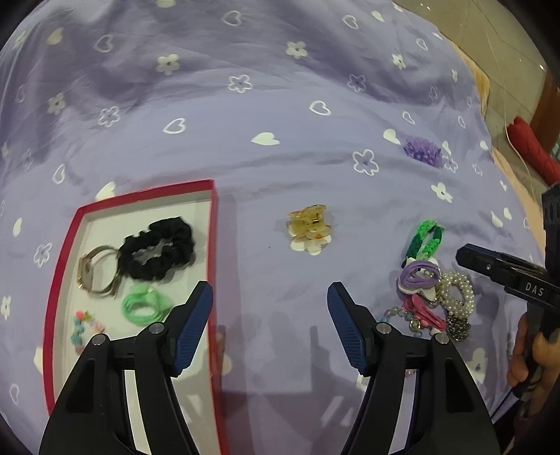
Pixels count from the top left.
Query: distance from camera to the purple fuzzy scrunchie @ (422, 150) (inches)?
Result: The camera is 11.0 in from the purple fuzzy scrunchie @ (422, 150).
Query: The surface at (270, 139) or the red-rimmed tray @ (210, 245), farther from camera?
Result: It would be the surface at (270, 139).
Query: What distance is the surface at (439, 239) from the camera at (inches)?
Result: 7.9 in, roughly.
